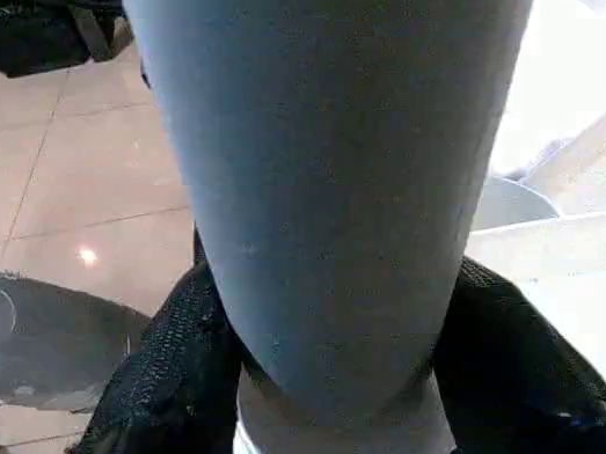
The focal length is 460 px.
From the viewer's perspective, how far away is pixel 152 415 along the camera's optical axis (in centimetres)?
6.4

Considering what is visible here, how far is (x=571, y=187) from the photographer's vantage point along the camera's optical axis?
0.766 ft

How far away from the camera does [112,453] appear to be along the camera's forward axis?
60 mm

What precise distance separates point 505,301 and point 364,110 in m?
0.050

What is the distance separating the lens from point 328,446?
9.6 cm

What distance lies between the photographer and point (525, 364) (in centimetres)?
7.1

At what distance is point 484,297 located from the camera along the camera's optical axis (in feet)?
0.268

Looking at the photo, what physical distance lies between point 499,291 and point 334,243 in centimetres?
3.9

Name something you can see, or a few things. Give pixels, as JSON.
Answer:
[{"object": "black bag", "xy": [31, 14]}]

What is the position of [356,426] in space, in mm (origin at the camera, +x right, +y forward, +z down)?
(11, 91, 40)

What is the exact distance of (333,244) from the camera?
0.200 feet

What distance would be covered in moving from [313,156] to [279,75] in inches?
0.39

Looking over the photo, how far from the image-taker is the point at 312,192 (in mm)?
55

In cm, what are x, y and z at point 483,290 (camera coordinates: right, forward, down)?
(3.2, 8.3, 1.1)

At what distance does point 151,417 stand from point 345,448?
48 millimetres
